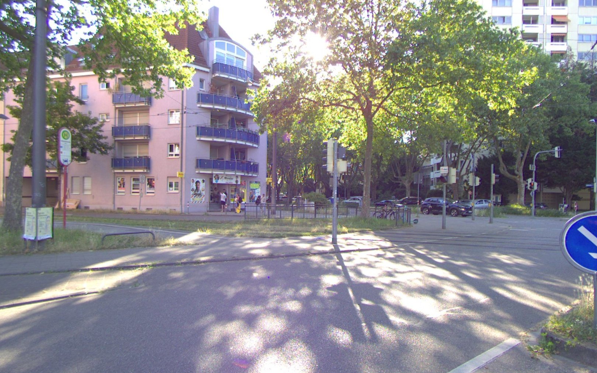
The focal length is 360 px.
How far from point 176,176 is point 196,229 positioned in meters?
17.0

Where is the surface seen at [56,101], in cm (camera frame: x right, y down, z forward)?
(-1927, -655, 2816)

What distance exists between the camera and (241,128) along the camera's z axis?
109 feet

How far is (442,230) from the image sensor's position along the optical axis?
56.0ft

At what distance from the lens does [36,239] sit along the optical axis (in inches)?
384

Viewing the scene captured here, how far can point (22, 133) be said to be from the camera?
11.8 m

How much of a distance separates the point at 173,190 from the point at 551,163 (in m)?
51.4

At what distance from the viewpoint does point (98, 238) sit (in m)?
10.8

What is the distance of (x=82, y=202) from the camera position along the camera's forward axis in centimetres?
3234

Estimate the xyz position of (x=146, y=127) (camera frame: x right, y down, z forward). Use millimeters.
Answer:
(-13081, -4800, 30624)

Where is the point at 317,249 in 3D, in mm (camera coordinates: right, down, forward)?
(543, 1741, 10418)

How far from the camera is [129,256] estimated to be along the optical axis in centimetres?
881

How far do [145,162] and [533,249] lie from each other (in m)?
28.1

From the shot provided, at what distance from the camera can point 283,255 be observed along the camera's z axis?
9598mm

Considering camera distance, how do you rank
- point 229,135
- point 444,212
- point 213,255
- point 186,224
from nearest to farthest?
point 213,255, point 186,224, point 444,212, point 229,135

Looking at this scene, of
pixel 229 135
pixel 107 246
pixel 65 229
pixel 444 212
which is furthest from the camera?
pixel 229 135

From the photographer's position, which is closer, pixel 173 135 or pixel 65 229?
pixel 65 229

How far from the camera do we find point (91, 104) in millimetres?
32322

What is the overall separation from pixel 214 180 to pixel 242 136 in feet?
16.1

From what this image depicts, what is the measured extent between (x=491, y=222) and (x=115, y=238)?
2007 cm

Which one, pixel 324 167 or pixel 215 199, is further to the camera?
pixel 215 199

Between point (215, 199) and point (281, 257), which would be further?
point (215, 199)

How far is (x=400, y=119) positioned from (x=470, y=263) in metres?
17.2
